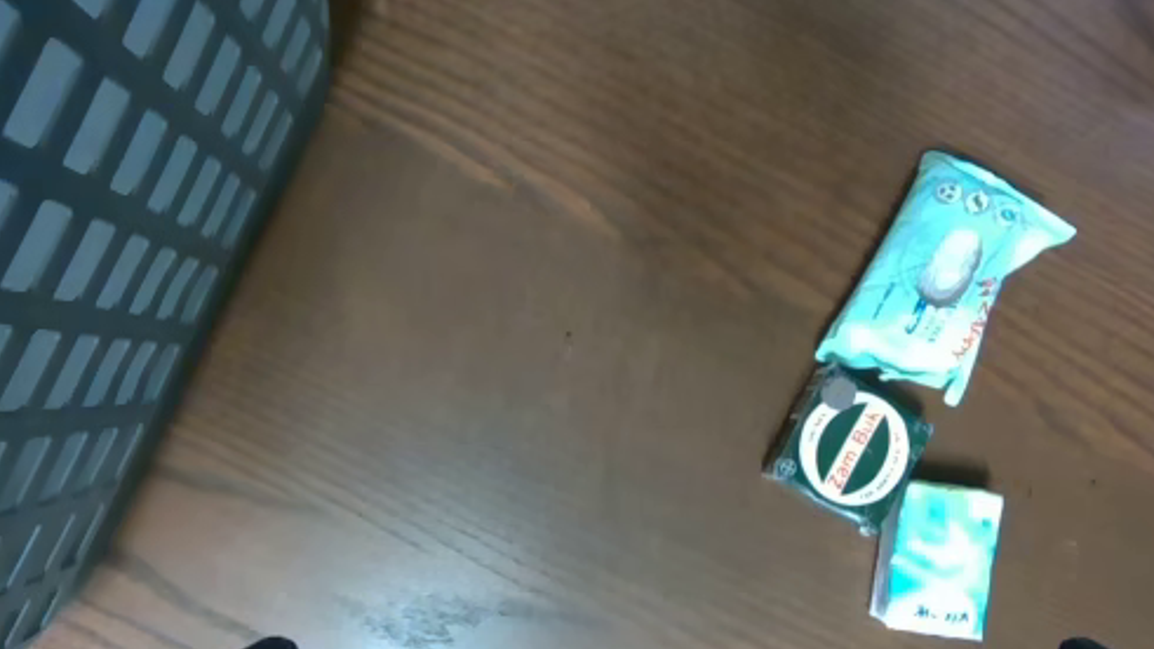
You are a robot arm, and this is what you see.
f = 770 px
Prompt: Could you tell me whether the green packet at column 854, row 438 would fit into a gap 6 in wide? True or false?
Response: True

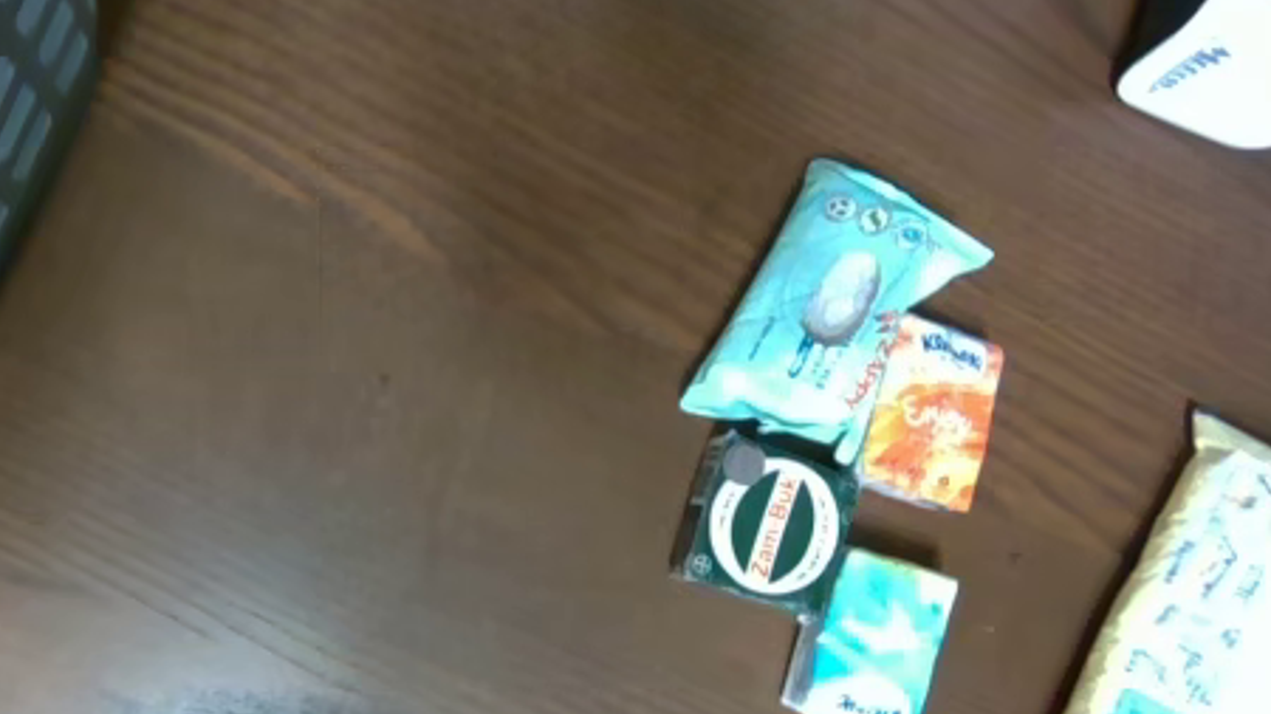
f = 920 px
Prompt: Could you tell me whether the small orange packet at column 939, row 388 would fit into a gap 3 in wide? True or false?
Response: True

